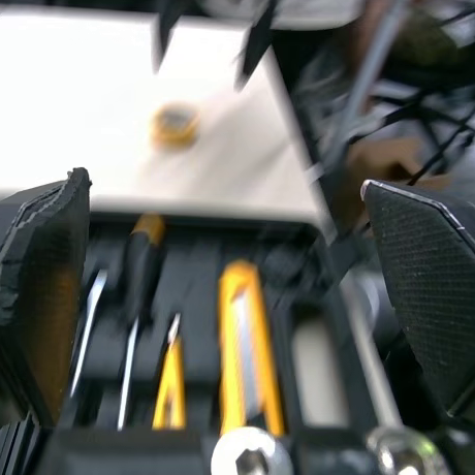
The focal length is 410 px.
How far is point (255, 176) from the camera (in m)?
0.406
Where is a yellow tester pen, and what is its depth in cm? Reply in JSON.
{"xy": [249, 397], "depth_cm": 22.0}
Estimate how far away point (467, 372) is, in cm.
6.5
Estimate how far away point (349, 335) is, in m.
0.255
